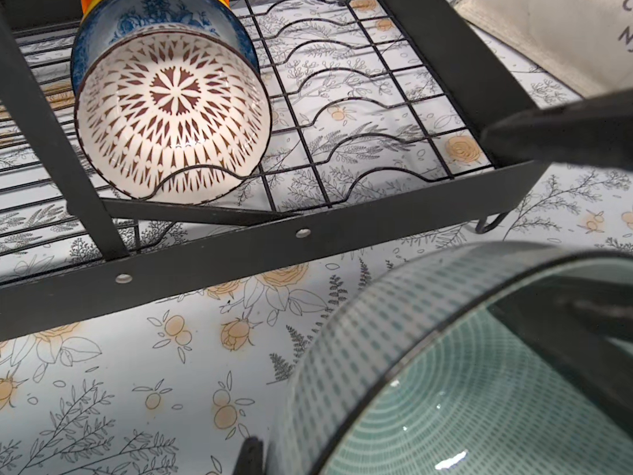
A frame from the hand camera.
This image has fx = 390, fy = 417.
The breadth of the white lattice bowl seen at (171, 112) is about 10.7 centimetres.
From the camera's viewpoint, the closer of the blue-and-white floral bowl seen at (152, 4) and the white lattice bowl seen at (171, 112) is the blue-and-white floral bowl.
